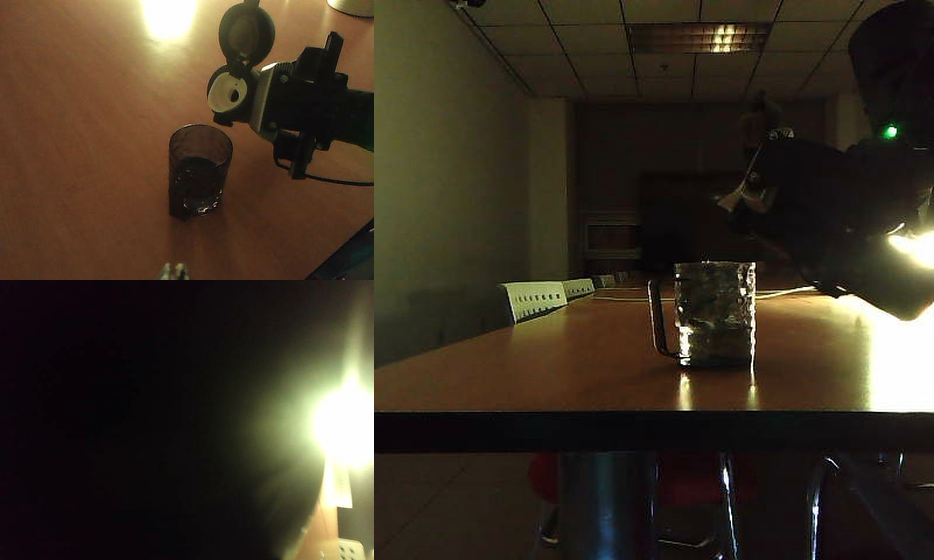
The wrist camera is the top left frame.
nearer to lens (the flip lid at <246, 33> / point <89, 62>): the flip lid at <246, 33>
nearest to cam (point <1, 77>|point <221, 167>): point <221, 167>
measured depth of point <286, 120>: 12.8 in
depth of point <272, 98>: 12.4 in
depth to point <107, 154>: 20.0 in
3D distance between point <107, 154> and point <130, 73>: 9.4 in
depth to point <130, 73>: 26.9 in
